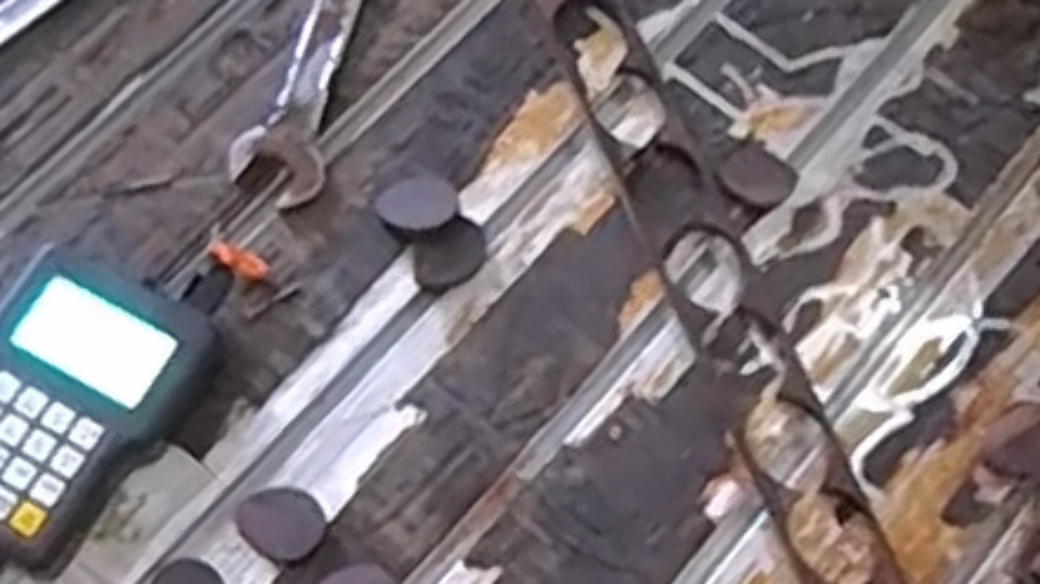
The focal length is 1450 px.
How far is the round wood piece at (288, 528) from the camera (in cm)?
71.6
